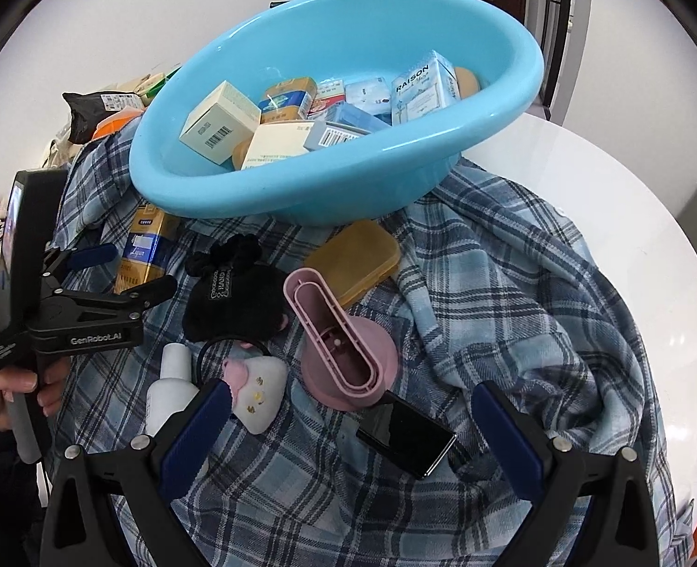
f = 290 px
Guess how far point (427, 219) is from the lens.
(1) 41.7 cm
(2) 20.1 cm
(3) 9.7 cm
2
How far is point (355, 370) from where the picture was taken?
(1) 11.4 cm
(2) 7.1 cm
1
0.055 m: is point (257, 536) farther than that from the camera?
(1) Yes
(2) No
1
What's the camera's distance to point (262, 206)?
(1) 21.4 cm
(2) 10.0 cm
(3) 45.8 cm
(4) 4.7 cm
2
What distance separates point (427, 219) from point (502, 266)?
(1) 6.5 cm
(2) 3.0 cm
1
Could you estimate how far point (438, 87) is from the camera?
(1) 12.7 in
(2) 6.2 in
2
